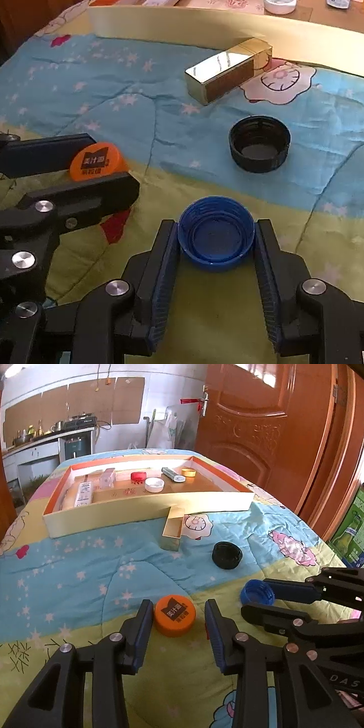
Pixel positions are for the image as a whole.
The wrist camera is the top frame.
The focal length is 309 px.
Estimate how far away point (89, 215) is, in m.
0.113
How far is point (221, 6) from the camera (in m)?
0.268
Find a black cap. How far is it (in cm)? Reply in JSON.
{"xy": [260, 143], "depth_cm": 15.6}
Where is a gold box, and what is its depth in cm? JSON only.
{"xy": [228, 69], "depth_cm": 18.4}
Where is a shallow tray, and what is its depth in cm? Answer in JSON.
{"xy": [274, 32], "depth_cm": 19.7}
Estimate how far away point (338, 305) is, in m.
0.070
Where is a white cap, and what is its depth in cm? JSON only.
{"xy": [278, 1], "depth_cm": 24.6}
